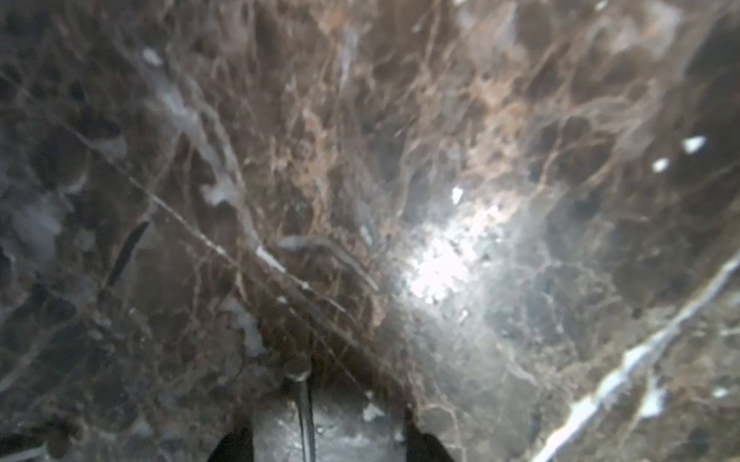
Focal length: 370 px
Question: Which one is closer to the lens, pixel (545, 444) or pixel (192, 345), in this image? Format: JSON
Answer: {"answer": "pixel (192, 345)"}

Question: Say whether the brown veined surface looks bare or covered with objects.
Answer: Mostly bare

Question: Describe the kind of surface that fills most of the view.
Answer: Polished brown marble-like stone with pale veins

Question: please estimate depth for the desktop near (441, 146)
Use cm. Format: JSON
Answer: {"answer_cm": 8.4}

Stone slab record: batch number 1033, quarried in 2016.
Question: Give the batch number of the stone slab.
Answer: 1033

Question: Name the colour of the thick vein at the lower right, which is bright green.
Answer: It's white, not green

